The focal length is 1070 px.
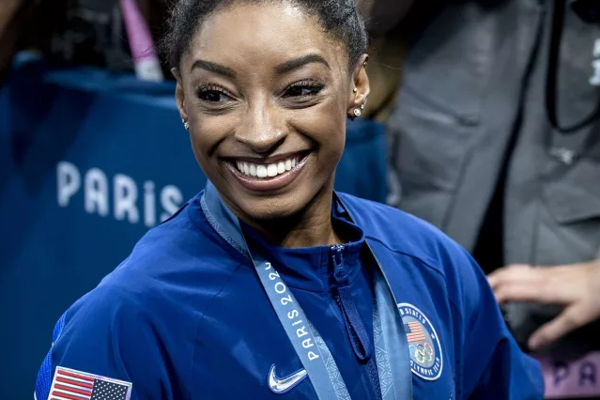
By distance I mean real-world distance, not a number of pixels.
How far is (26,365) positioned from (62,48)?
33.2 inches

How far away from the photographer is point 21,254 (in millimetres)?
2771

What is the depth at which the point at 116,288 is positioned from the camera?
1.29 meters

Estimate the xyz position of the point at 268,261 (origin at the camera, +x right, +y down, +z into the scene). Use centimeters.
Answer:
(-4, 8, 137)

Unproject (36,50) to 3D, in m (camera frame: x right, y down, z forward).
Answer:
(-0.72, -0.41, 2.91)

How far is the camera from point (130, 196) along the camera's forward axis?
2466mm

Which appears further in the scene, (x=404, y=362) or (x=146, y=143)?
(x=146, y=143)

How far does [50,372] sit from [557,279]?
1109mm

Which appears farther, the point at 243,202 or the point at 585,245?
the point at 585,245

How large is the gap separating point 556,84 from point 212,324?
1.13m

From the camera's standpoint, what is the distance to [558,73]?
7.13ft

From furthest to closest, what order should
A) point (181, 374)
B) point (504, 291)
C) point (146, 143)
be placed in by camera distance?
1. point (146, 143)
2. point (504, 291)
3. point (181, 374)

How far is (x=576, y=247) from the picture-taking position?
2145 millimetres

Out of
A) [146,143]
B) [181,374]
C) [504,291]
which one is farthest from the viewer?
[146,143]

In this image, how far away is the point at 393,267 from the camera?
4.80 ft

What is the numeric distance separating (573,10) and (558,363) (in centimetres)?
68

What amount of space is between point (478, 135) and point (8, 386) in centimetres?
144

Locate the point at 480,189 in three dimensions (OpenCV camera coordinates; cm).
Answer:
(37, -2, 219)

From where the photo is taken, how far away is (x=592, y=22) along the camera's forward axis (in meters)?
1.98

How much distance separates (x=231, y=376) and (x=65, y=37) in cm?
178

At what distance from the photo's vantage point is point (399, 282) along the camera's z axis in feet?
4.76

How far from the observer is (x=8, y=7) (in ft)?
8.47

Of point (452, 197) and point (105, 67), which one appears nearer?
point (452, 197)
